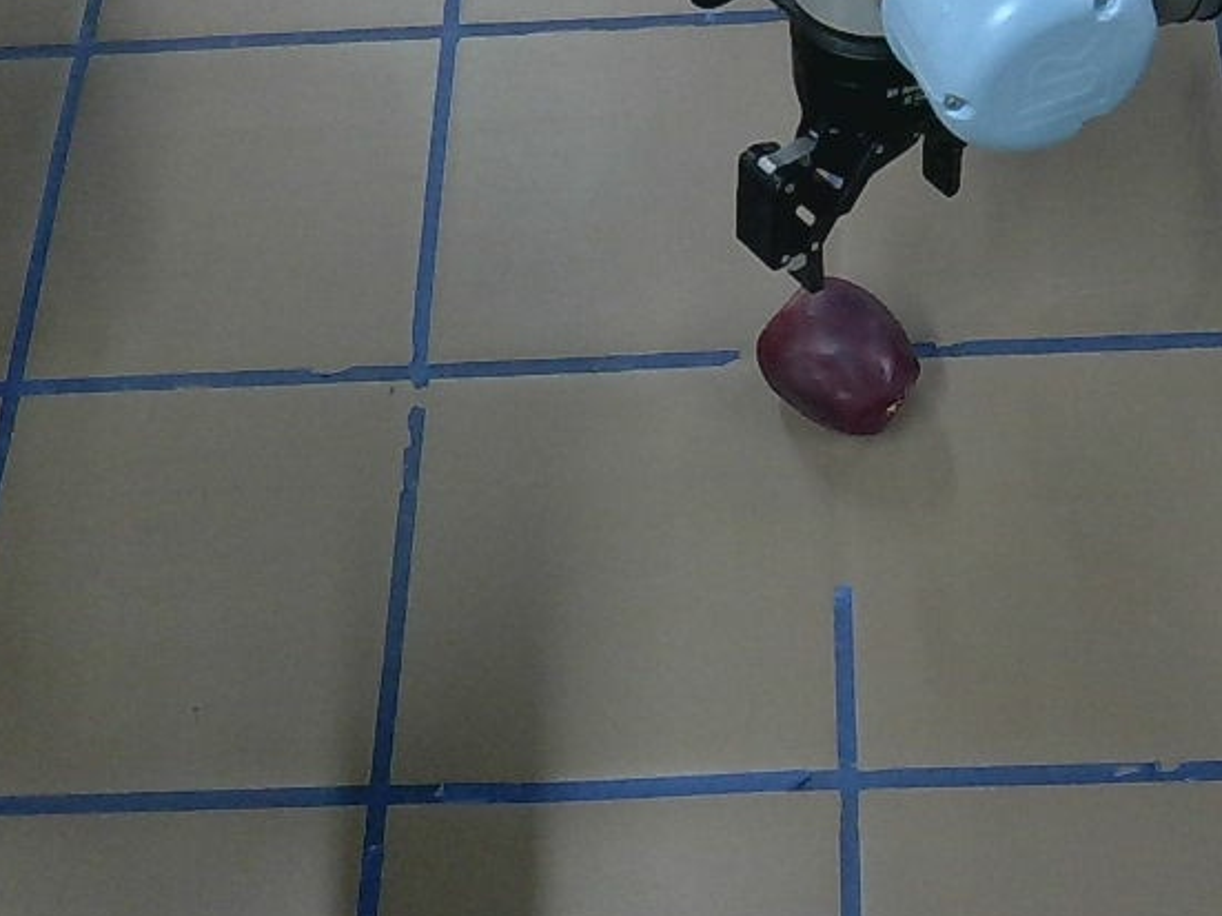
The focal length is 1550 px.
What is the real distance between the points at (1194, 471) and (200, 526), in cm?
55.0
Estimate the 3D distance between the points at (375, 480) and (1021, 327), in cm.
37.4
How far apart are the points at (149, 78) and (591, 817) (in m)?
0.557
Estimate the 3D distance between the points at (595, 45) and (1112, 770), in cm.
54.0
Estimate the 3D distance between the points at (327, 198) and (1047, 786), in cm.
54.7
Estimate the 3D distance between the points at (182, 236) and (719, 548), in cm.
39.3
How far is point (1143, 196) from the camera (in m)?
0.914
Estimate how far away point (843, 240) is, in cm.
91.3
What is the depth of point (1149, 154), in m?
0.929
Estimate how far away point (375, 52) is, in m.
0.992
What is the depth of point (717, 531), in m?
0.841
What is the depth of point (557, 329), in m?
0.902
